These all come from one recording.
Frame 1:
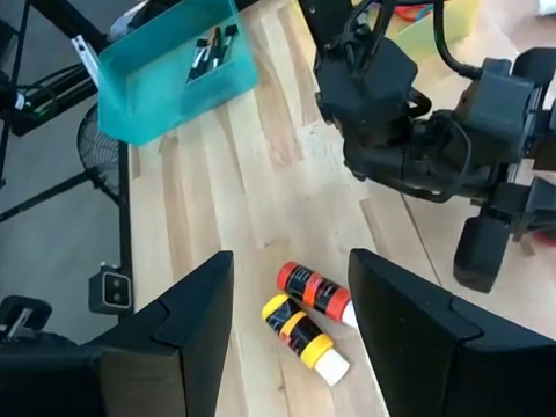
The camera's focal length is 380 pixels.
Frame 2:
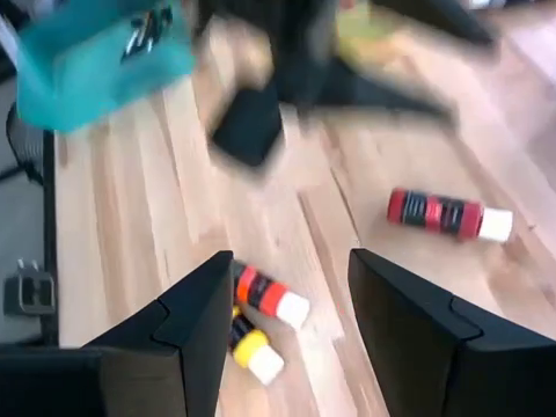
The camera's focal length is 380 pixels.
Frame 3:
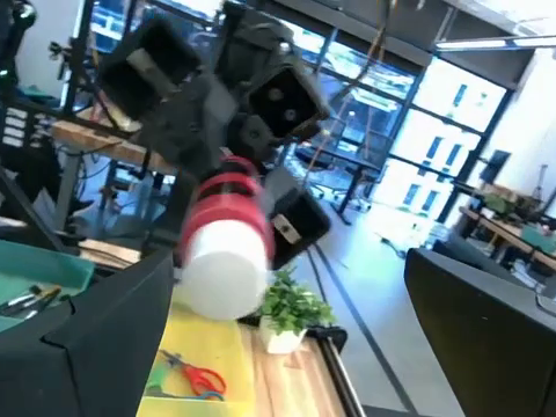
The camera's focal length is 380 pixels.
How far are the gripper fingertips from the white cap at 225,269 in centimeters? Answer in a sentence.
The white cap at 225,269 is located 2.2 cm from the end effector's fingertips.

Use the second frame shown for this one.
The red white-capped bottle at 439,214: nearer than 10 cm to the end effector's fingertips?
Nope.

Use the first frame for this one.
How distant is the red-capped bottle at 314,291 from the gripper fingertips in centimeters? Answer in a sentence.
The red-capped bottle at 314,291 sits 27.8 cm from the gripper's fingertips.

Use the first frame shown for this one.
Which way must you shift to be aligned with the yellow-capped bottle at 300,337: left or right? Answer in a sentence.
With respect to the fingers, the yellow-capped bottle at 300,337 is located on the right.

